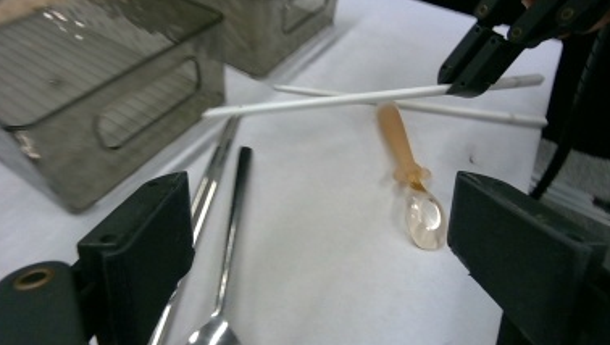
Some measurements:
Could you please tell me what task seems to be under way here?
A black gripper at the top right seems to be picking up or placing a thin white stick.
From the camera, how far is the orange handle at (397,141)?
~27.2 centimeters.
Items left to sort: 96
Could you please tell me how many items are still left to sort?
96 items
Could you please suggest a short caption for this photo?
Robot grippers above a cluttered white table
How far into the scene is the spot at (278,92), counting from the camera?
~31.6 centimeters.
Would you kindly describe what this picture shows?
Black gripper fingers frame a white surface holding utensils, thin white sticks and smoky see-through bins, with another black gripper at the top right.
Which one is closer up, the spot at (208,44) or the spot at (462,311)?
The spot at (462,311).
